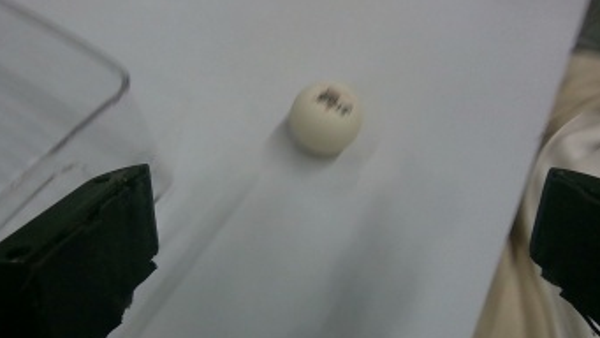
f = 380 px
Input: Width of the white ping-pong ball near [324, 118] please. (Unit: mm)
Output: 40
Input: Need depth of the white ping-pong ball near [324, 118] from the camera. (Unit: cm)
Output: 19.6
